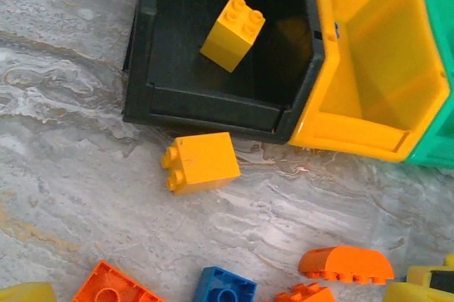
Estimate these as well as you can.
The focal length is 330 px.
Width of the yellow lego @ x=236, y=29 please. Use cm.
Roughly 3.1 cm.
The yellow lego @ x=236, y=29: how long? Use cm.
Roughly 4.8 cm.
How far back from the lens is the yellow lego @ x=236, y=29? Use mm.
Roughly 240 mm.
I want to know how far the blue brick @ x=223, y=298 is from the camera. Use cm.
Roughly 20.8 cm.
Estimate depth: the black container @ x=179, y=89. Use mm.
Roughly 203 mm.
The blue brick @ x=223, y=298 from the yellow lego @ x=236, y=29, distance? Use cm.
Roughly 19.0 cm.
